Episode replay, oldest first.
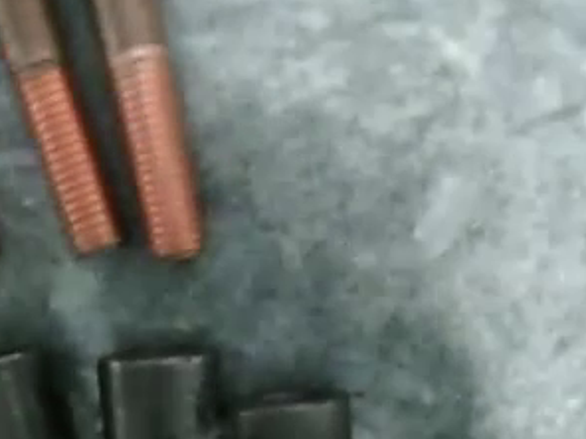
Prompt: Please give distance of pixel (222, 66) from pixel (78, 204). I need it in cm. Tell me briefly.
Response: ~3.0 centimetres

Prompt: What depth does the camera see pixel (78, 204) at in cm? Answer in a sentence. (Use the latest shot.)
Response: Pixel (78, 204) sits about 13.1 centimetres away.

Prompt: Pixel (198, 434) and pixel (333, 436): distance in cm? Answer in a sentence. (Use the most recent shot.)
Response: I get 2.0 centimetres.

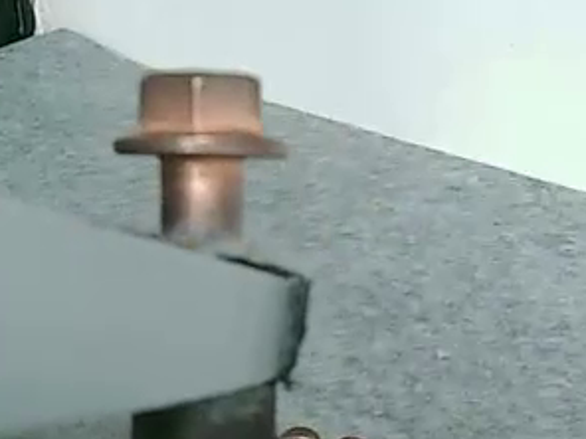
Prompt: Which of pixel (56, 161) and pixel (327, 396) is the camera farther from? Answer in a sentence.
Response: I'd go with pixel (56, 161).

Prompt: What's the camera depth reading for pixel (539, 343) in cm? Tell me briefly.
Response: Somewhere near 38.2 centimetres.

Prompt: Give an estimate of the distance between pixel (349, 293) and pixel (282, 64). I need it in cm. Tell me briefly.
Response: approx 22.5 centimetres

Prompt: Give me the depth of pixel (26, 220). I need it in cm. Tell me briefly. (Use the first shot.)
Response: Estimated at 13.8 centimetres.

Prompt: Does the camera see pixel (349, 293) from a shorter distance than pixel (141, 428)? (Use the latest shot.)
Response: no

